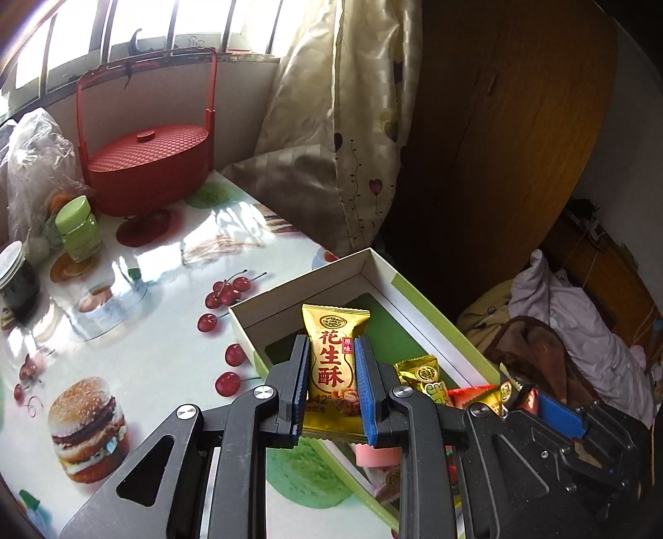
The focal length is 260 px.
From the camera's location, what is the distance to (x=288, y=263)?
0.863ft

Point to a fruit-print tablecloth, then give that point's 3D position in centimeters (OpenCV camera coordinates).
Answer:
(144, 352), at (-15.1, 6.1, 16.2)

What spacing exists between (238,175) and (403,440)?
2.038 feet

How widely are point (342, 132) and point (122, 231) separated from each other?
18.50 inches

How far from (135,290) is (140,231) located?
3.96 inches

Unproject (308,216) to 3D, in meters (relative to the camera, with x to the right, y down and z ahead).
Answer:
(-0.048, -0.141, 0.569)

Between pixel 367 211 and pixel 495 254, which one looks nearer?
pixel 367 211

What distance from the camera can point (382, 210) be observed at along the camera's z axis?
2.006 feet

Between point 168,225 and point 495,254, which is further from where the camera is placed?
point 495,254

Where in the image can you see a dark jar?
(16, 277)

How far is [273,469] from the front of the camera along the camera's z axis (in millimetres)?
131

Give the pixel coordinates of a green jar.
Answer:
(79, 228)

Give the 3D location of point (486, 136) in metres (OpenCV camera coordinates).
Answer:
(0.476, -0.429, 0.572)

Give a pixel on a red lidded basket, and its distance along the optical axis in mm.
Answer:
(144, 161), 237 mm

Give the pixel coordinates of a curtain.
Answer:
[339,125]

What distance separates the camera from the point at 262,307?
0.19m

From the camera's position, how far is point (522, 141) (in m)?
0.51

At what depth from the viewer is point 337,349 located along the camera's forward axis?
0.395ft

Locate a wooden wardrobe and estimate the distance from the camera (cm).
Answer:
(497, 145), 56.4 cm

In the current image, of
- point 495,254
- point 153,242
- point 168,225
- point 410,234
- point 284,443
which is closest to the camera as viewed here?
point 284,443

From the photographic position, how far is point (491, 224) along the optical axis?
706 mm

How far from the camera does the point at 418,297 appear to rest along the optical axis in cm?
22.2

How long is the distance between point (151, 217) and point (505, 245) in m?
0.94
